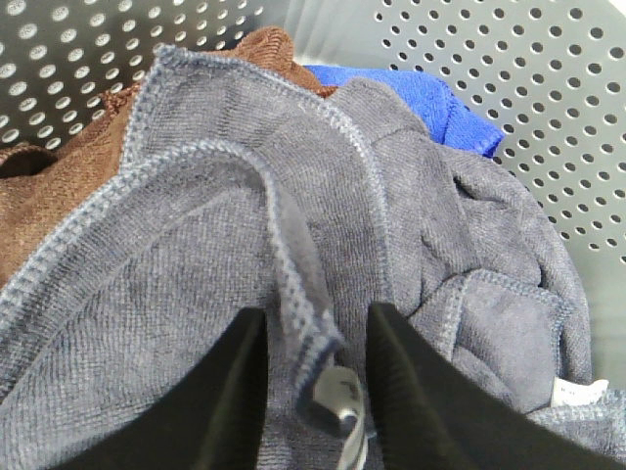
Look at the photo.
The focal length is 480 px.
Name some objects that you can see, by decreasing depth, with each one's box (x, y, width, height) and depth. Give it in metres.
blue cloth: [306, 66, 198, 92], 0.234 m
gray perforated laundry basket: [0, 0, 626, 388], 0.200 m
brown cloth: [0, 26, 336, 261], 0.162 m

